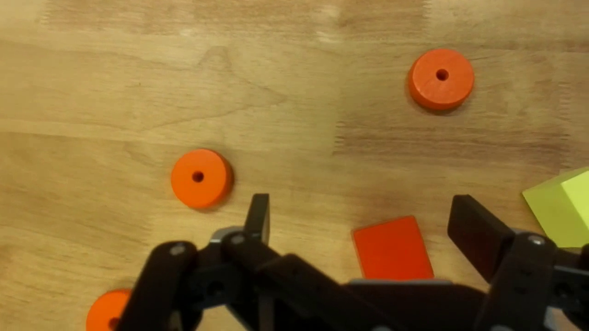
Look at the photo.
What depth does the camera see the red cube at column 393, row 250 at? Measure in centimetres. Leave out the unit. 16.9
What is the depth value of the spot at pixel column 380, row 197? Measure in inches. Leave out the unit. 8.0
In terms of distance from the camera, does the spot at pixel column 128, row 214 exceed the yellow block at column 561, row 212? Yes
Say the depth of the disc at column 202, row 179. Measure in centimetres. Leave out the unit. 21.1
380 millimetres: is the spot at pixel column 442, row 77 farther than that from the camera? No
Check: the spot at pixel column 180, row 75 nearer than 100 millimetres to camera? No
